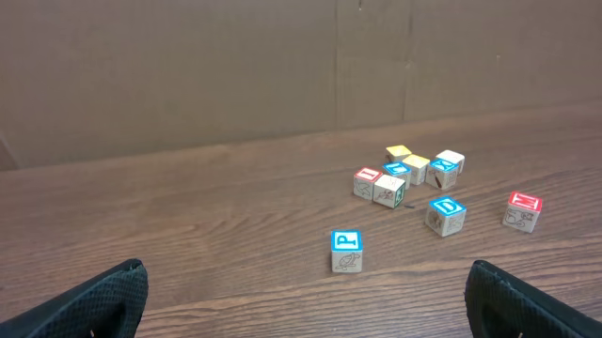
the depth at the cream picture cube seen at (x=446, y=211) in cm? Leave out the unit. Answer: 33.8
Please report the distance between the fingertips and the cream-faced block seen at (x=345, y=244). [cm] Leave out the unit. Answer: 21.8
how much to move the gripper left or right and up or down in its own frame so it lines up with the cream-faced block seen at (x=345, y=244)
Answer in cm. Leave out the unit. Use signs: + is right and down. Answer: 4.4, 12.9
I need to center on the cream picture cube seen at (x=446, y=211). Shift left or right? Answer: right
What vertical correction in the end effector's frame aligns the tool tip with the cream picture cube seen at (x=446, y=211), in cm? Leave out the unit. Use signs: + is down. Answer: 11.8
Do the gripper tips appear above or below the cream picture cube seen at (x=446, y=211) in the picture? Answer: below
